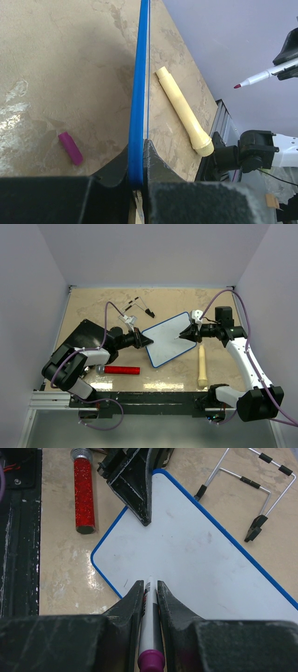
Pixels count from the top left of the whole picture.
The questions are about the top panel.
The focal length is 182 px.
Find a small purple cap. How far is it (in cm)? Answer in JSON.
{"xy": [71, 149], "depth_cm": 21.6}
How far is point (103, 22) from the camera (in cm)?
34.1
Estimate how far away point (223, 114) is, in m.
0.70
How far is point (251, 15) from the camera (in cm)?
54.3
